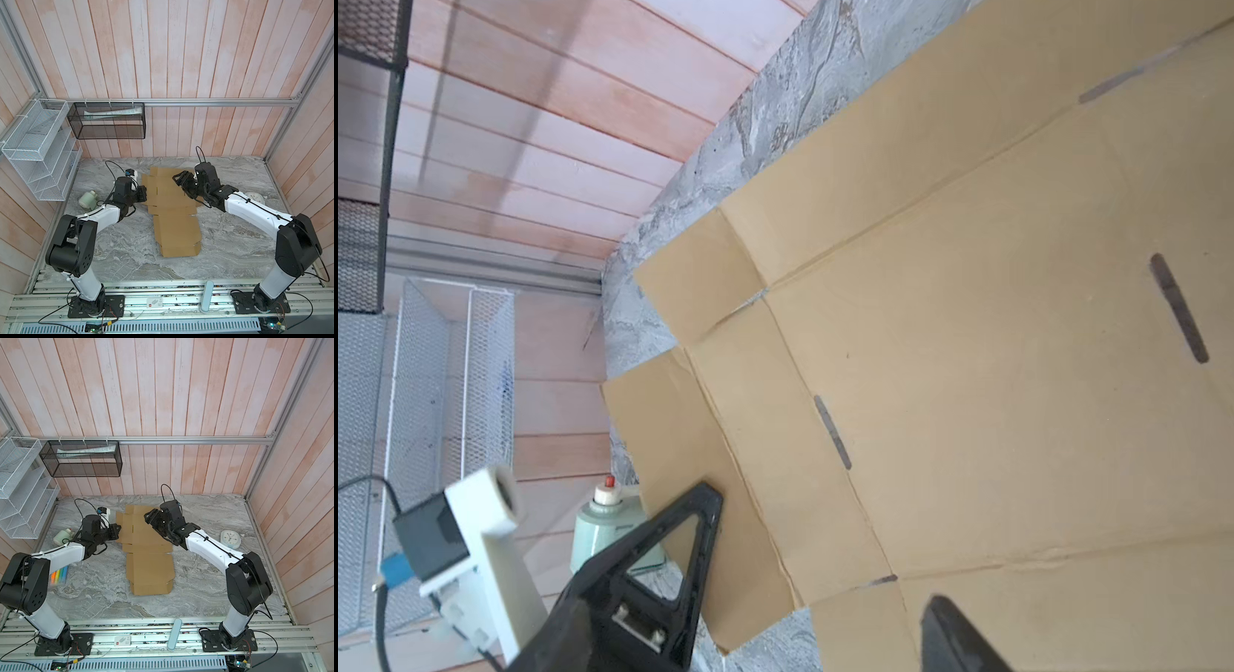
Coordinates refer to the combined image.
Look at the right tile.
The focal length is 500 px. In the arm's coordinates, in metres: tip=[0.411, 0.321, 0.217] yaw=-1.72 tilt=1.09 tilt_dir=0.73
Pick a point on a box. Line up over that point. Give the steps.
Box: at (999, 367)
Spot straight below the gripper: (1124, 512)
Error right in the picture ≈ -0.032 m
Error up in the picture ≈ 0.055 m
Picture right, in the arm's axes = (cos(yaw), sin(yaw)) = (cos(-1.72), sin(-1.72)) = (-0.149, -0.989)
Picture up, in the arm's axes = (-sin(yaw), cos(yaw)) = (0.989, -0.149)
Move = error right × picture right + error up × picture up = -0.032 × (-0.149, -0.989) + 0.055 × (0.989, -0.149) = (0.059, 0.023) m
Target = tip + move = (0.411, 0.321) + (0.059, 0.023) = (0.470, 0.344) m
Length of the move = √(0.059² + 0.023²) = 0.063 m
Lined up before the move (within 0.02 m)? 0.063 ≥ 0.02, so no
